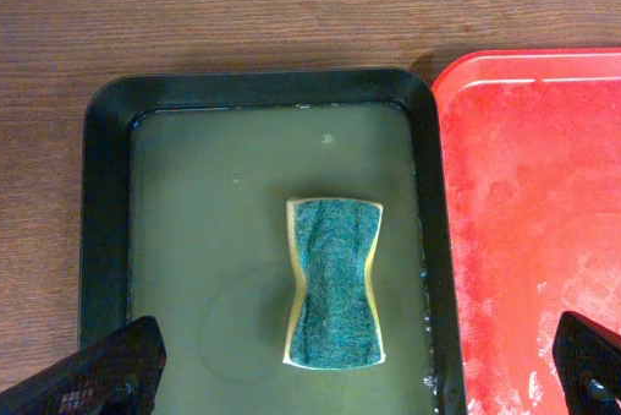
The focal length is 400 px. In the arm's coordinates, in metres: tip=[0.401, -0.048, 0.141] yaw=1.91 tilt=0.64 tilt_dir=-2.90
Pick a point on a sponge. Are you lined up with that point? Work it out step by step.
Sponge: at (334, 279)
Going straight down, the gripper lands at: (343, 298)
Offset right in the image ≈ -0.005 m
Offset up in the image ≈ 0.010 m
Image right, in the arm's axes = (cos(yaw), sin(yaw)) = (cos(1.91), sin(1.91)) = (-0.333, 0.943)
Image up, in the arm's axes = (-sin(yaw), cos(yaw)) = (-0.943, -0.333)
Move = offset right × image right + offset up × image up = -0.005 × (-0.333, 0.943) + 0.010 × (-0.943, -0.333) = (-0.008, -0.008) m
Goal = tip + move = (0.401, -0.048) + (-0.008, -0.008) = (0.393, -0.056) m
Length of the move = √((-0.008)² + (-0.008)²) = 0.011 m
Lined up (within 0.02 m)? 0.011 < 0.02, so yes
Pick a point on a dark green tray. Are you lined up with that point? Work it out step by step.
Dark green tray: at (104, 219)
Going straight down, the gripper lands at: (343, 298)
Offset right in the image ≈ -0.129 m
Offset up in the image ≈ 0.040 m
Image right, in the arm's axes = (cos(yaw), sin(yaw)) = (cos(1.91), sin(1.91)) = (-0.333, 0.943)
Image up, in the arm's axes = (-sin(yaw), cos(yaw)) = (-0.943, -0.333)
Move = offset right × image right + offset up × image up = -0.129 × (-0.333, 0.943) + 0.040 × (-0.943, -0.333) = (0.005, -0.135) m
Goal = tip + move = (0.401, -0.048) + (0.005, -0.135) = (0.406, -0.183) m
Length of the move = √(0.005² + (-0.135)²) = 0.135 m
Lined up (within 0.02 m)? 0.135 ≥ 0.02, so no
